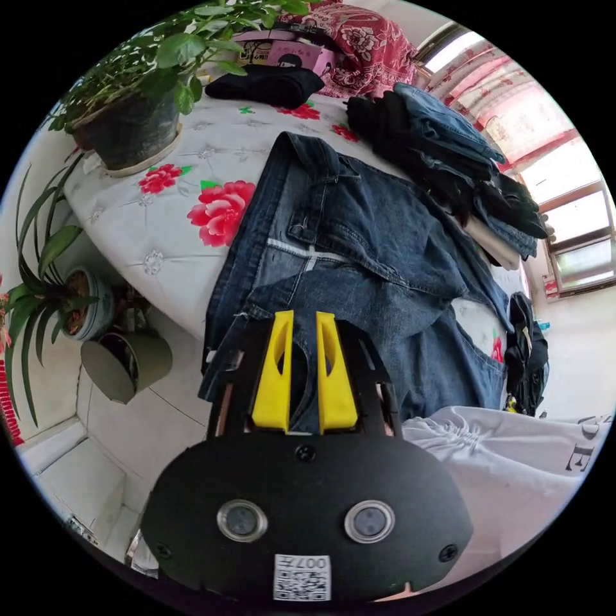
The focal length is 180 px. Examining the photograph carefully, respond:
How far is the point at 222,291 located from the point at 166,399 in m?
1.20

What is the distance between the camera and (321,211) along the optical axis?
271mm

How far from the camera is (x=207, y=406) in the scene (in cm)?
95.2

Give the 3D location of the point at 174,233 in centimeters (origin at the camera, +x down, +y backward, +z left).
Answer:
(-12.2, -21.7, 20.9)

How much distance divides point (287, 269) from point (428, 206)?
0.47m

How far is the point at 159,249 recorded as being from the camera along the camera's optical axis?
0.681 feet

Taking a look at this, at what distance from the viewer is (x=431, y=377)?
0.32m

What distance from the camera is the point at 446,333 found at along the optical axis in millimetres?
350

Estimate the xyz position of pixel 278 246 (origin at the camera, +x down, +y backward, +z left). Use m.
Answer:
(-0.101, -0.261, 0.048)

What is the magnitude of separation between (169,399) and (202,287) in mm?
1157

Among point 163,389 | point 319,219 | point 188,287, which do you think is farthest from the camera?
point 163,389

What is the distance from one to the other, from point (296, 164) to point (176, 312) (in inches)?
13.89

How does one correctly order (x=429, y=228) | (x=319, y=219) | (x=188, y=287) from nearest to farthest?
(x=188, y=287), (x=319, y=219), (x=429, y=228)

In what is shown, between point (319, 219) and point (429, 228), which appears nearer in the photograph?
point (319, 219)

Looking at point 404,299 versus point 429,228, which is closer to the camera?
point 404,299

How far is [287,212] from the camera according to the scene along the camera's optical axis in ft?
0.91

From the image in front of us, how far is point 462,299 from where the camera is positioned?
44.2 centimetres

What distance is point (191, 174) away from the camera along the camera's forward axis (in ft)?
0.77

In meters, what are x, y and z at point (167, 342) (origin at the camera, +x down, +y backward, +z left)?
(0.184, -0.922, 0.897)

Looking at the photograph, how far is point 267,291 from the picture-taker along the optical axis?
0.23 m

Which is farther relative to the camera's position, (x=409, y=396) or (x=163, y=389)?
(x=163, y=389)

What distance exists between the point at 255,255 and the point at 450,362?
479 mm

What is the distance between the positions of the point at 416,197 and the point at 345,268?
1.238 ft
